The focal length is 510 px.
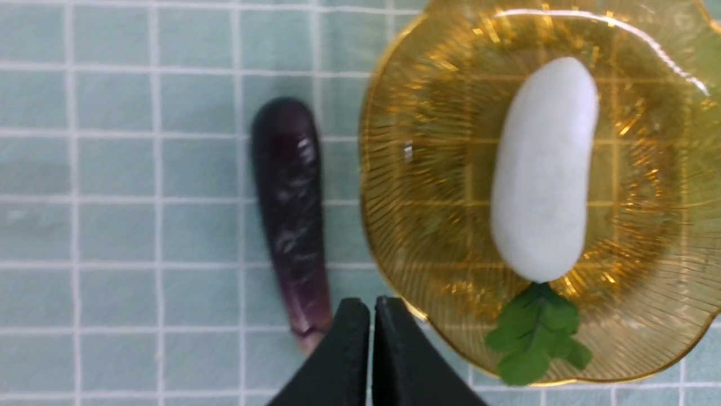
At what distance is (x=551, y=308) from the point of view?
29.4 cm

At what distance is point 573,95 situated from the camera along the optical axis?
0.27m

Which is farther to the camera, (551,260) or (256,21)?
(256,21)

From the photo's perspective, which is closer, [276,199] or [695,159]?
[276,199]

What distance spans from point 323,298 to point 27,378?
0.18m

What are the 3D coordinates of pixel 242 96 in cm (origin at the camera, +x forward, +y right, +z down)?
(31.0, -7.3, -6.9)

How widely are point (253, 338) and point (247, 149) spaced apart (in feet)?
0.38

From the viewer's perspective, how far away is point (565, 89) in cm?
27.0

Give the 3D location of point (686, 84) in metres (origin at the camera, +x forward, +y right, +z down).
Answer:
(0.316, 0.200, -0.077)

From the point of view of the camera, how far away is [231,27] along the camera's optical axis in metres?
0.31

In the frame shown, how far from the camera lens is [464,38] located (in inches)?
11.64

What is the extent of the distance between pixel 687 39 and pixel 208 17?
0.28 metres

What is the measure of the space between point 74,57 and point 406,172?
0.21 m

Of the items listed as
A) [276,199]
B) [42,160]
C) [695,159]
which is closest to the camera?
[276,199]

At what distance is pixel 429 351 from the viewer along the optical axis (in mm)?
91

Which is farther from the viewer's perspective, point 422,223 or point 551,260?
point 422,223

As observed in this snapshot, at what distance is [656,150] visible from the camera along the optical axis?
33.2cm

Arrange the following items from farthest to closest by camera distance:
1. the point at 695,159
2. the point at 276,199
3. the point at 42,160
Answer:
the point at 695,159 → the point at 42,160 → the point at 276,199

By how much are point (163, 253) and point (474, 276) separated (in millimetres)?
191

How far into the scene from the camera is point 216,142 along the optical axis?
30.8 centimetres

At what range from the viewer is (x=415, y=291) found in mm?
291

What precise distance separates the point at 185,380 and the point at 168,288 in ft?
0.19

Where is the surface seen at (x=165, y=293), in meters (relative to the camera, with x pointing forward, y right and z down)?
(0.306, -0.118, 0.050)
